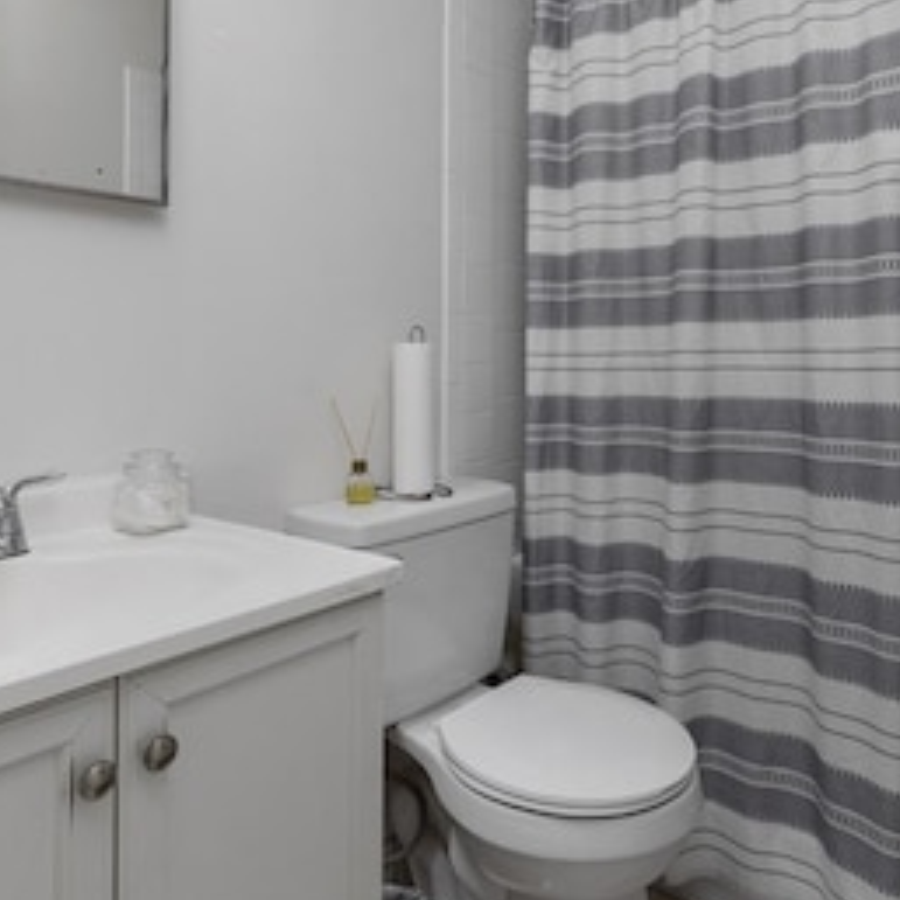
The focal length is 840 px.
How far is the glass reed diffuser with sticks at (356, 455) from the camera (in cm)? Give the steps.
Edge pixels: (334, 396), (349, 505)
Real size ≈ 19.5 cm
Size in pixels = √((349 - 334)² + (505 - 396)²) = 110 px
Distance from the camera = focal length × real size / size in pixels = 840 × 19.5 / 110 = 148.9 cm
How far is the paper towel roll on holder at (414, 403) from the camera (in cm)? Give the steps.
Edge pixels: (414, 326), (414, 499)
Real size ≈ 31.4 cm
Size in pixels = 499 - 326 = 173 px
Distance from the camera = focal length × real size / size in pixels = 840 × 31.4 / 173 = 152.5 cm
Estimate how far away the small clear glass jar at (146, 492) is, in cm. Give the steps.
Edge pixels: (150, 448), (150, 535)
Real size ≈ 11.9 cm
Size in pixels = 535 - 448 = 87 px
Distance from the camera = focal length × real size / size in pixels = 840 × 11.9 / 87 = 114.9 cm
